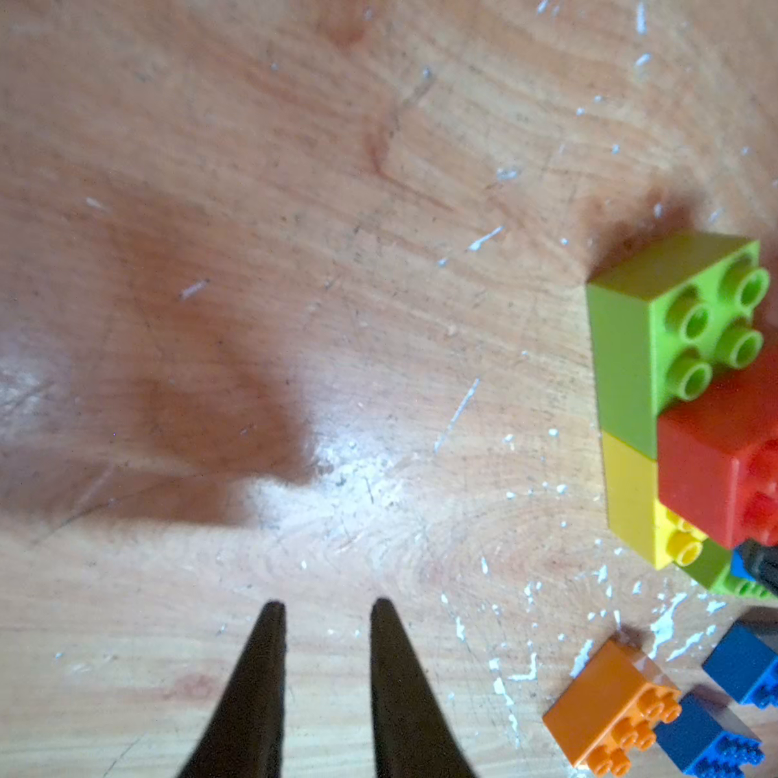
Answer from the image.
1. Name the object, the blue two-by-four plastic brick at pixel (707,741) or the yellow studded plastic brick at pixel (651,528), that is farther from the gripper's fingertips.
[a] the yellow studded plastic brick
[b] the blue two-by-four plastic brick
b
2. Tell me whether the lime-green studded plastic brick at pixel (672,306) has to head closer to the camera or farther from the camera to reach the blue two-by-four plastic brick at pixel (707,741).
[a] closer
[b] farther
b
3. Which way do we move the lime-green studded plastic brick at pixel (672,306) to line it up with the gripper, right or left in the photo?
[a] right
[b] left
b
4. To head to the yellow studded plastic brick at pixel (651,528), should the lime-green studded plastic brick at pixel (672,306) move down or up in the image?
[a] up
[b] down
b
